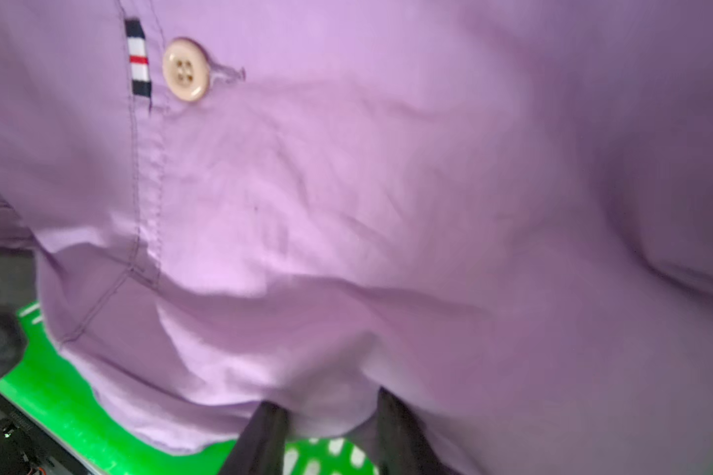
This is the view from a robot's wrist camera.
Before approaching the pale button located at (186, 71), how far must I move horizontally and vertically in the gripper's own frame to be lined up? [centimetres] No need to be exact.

Move 4 cm left and 8 cm up.

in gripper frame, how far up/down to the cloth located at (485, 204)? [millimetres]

The gripper should go 57 mm up.

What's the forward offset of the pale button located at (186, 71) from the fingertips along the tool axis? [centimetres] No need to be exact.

Something like 3 cm.

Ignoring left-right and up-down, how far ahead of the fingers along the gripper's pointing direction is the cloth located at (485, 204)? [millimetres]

8 mm from the fingertips.

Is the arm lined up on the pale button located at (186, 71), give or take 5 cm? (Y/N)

N.

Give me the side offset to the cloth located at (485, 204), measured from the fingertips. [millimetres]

Around 35 mm right.

